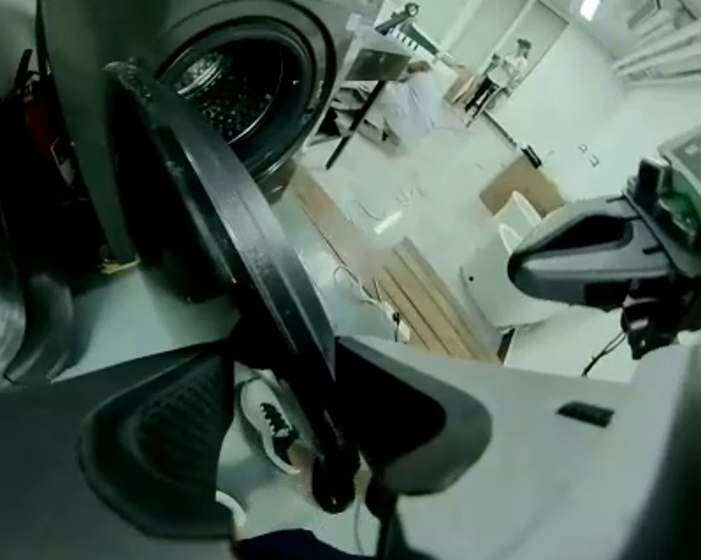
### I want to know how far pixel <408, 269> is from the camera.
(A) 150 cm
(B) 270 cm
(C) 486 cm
(A)

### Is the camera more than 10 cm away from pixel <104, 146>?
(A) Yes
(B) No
(A)

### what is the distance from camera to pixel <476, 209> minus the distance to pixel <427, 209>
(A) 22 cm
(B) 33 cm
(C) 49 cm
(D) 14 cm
(C)

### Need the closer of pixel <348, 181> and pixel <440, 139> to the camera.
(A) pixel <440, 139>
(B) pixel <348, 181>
(B)

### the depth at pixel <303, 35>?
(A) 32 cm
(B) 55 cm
(A)

